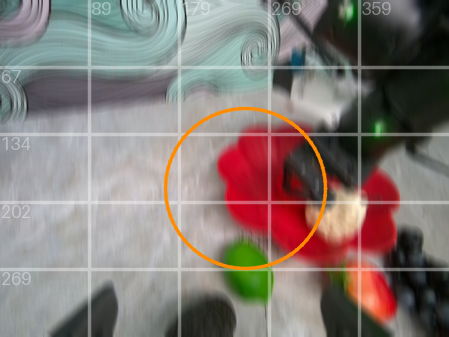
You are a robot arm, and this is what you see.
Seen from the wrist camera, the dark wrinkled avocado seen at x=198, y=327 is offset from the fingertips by 16 millimetres left.
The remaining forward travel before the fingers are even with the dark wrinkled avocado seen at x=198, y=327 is 49 millimetres.
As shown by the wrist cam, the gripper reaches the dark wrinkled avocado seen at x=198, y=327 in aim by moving down.
